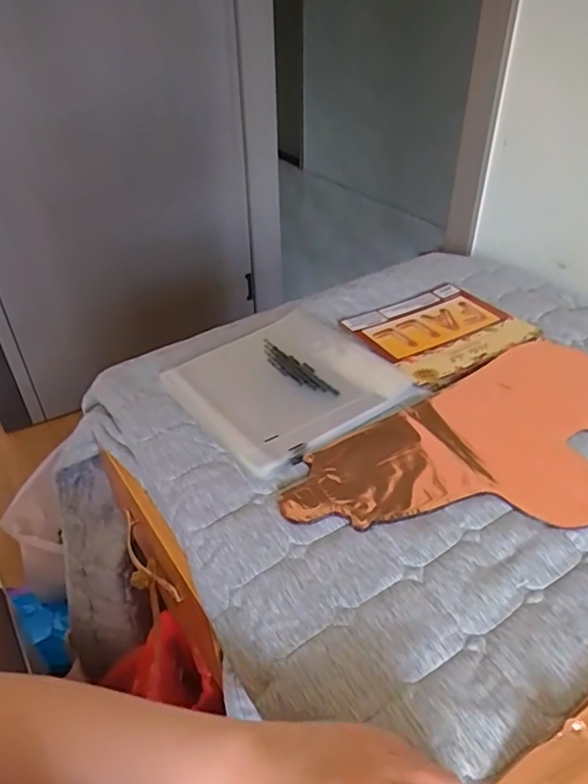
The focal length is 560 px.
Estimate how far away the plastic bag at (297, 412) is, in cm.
62.4
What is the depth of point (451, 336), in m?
0.71
